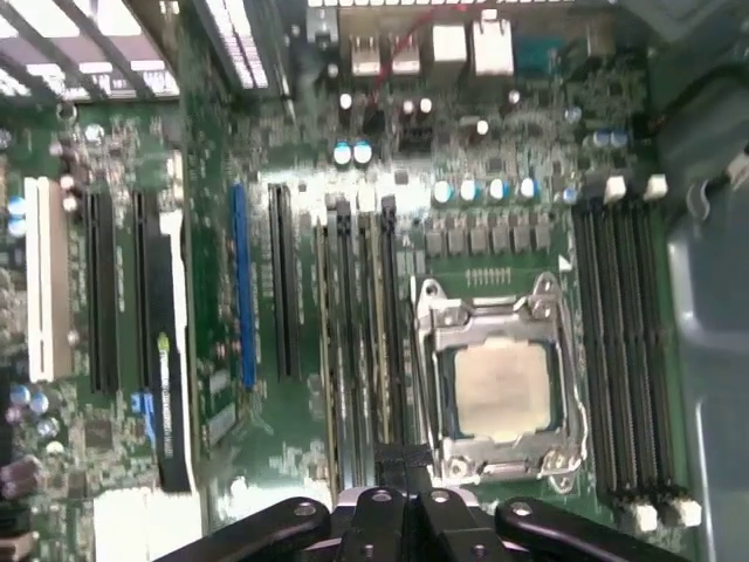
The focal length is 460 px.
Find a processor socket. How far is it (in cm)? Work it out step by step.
Position in the image: (500, 412)
Opposite edges: (496, 298), (503, 479)
Size in pixels = √((503 - 496)² + (479 - 298)²) = 181 px
True size ≈ 8.3 cm
Distance = focal length × true size / size in pixels = 460 × 8.3 / 181 = 21.1 cm
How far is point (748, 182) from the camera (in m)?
0.184
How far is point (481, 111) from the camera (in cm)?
22.5
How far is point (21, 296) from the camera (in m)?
0.204
